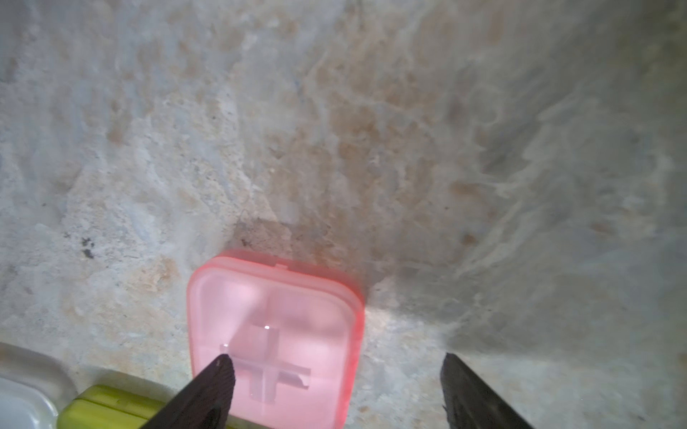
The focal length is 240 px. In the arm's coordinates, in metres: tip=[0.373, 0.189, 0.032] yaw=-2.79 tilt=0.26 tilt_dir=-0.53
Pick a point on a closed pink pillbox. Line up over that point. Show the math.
Closed pink pillbox: pixel (275, 327)
Going straight down, the gripper lands at: (335, 357)
Offset right in the picture: about -0.026 m
Offset up in the picture: about 0.010 m
Picture right, in the arm's axes = (cos(yaw), sin(yaw)) = (cos(-2.79), sin(-2.79)) = (-0.939, -0.344)
Picture up, in the arm's axes = (-sin(yaw), cos(yaw)) = (0.344, -0.939)
Move = offset right * picture right + offset up * picture up = -0.026 * (-0.939, -0.344) + 0.010 * (0.344, -0.939) = (0.028, 0.000) m
Goal = tip + move = (0.373, 0.189) + (0.028, 0.000) = (0.401, 0.189) m
Distance to move = sqrt(0.028^2 + 0.000^2) = 0.028 m
Lined up to begin with (within 0.02 m)? 0.028 >= 0.02, so no
